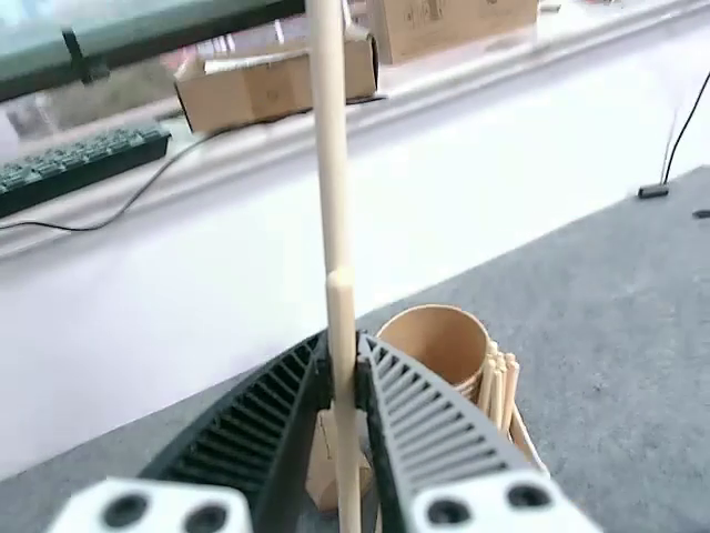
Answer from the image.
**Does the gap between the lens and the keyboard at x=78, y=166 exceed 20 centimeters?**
Yep.

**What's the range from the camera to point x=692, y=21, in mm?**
Around 625 millimeters.

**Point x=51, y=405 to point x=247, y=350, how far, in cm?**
Around 20.6 centimeters.

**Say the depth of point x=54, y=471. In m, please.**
Around 0.531 meters.

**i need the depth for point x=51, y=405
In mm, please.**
Around 522 millimeters.

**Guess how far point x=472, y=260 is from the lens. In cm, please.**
Around 66.3 centimeters.

